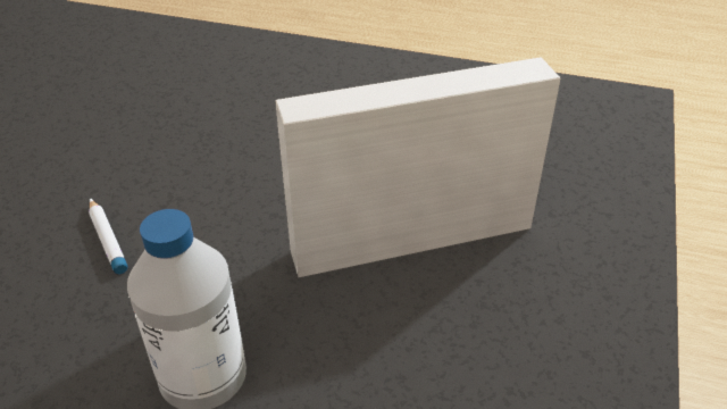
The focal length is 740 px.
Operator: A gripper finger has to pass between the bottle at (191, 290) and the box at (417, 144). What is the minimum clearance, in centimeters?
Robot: 8.3
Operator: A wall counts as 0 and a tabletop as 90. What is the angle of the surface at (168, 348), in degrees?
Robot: 0
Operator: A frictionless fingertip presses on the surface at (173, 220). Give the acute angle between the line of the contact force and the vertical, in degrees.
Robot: 0
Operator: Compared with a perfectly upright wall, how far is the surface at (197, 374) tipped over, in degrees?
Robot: 0
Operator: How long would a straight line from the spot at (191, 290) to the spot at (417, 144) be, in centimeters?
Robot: 20.5
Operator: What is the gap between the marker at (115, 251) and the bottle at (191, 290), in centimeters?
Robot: 9.7
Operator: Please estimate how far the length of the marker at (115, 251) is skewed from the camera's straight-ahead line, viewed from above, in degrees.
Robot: 29
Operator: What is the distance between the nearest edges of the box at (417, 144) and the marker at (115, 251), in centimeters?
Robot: 13.7
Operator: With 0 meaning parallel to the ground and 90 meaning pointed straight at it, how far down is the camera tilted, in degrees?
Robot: 41
